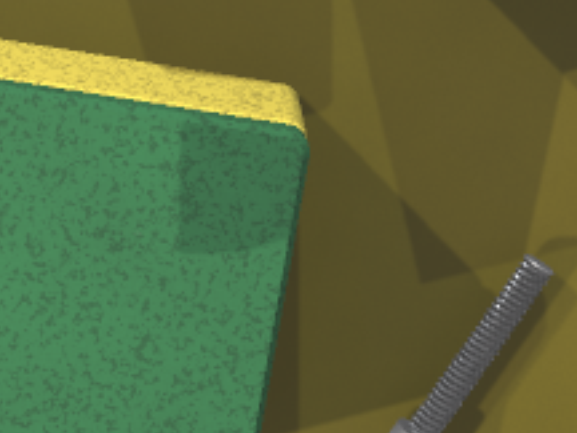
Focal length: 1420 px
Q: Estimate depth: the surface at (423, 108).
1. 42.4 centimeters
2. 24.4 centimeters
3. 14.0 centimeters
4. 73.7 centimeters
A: 2
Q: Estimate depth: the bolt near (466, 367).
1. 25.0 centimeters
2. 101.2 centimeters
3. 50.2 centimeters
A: 1
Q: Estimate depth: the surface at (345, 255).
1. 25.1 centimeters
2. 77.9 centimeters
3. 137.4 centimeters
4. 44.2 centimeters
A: 1
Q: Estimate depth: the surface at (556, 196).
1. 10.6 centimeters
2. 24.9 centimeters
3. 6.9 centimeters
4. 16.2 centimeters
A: 2
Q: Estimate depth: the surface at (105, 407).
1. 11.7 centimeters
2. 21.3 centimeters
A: 2
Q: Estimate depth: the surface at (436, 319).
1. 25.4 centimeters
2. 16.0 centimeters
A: 1
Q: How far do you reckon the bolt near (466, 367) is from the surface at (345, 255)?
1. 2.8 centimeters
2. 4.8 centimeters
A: 1
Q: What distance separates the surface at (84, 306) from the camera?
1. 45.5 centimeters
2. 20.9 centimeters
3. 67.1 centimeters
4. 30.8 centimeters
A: 2
